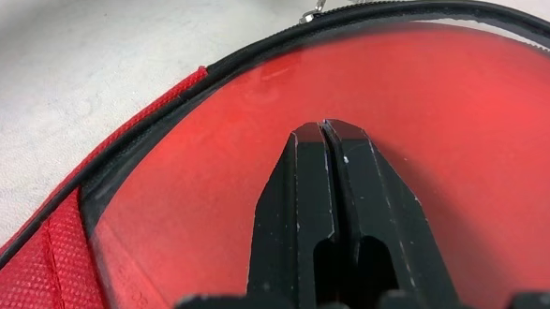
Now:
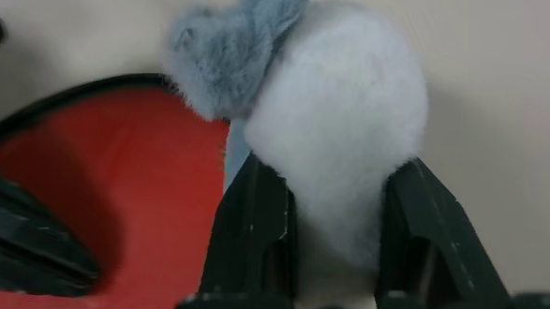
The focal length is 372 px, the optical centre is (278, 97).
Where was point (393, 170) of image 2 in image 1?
moved
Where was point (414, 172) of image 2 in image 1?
on the gripper
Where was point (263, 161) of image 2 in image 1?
on the gripper
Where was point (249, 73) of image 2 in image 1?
moved
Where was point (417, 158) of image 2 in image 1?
on the gripper
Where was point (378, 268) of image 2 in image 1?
on the gripper
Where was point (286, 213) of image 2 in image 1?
on the gripper
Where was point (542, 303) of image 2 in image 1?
on the gripper
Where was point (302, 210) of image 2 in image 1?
moved
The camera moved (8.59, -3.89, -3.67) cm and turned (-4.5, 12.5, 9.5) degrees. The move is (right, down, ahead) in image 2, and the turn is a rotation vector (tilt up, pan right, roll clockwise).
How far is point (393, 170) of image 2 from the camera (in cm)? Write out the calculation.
In image 1: it moved, so can't triangulate
Depth by eye ≈ 6.9 cm
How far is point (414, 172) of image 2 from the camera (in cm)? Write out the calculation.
In image 1: it moves with the camera, so can't triangulate
Depth by eye ≈ 6.9 cm
